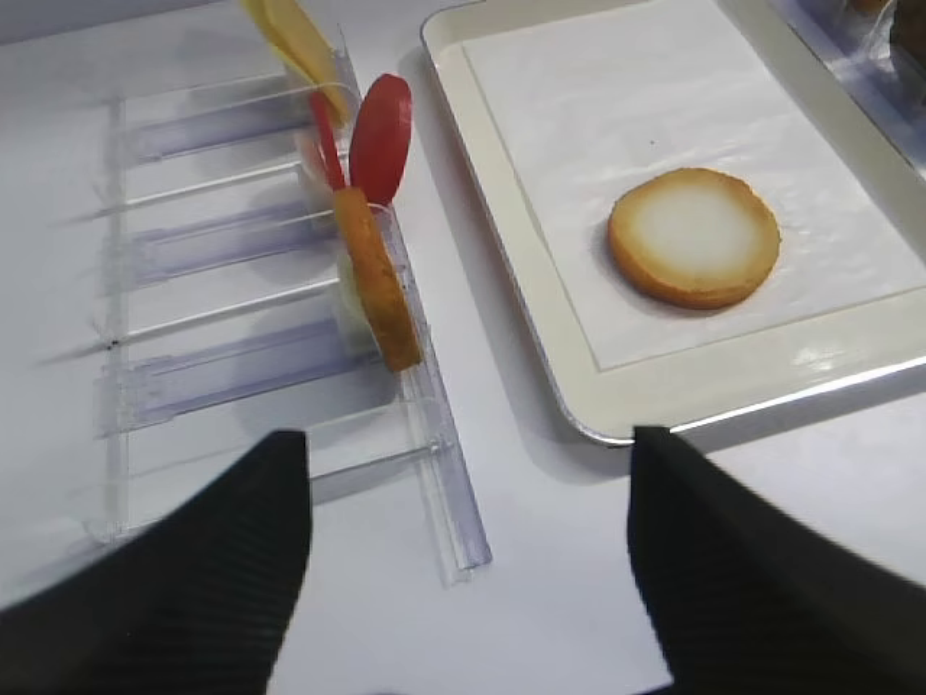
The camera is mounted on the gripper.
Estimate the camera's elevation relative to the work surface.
about 35.0 cm
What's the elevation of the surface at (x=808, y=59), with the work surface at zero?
about 2.1 cm
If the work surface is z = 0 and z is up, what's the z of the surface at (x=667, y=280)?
about 2.0 cm
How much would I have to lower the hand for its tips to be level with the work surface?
about 23.3 cm
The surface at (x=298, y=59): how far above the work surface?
about 6.7 cm
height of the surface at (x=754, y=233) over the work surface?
about 1.9 cm
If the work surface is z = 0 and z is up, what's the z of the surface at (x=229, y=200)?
about 0.0 cm
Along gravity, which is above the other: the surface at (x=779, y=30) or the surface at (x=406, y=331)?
the surface at (x=406, y=331)
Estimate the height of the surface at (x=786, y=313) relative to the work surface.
about 0.0 cm
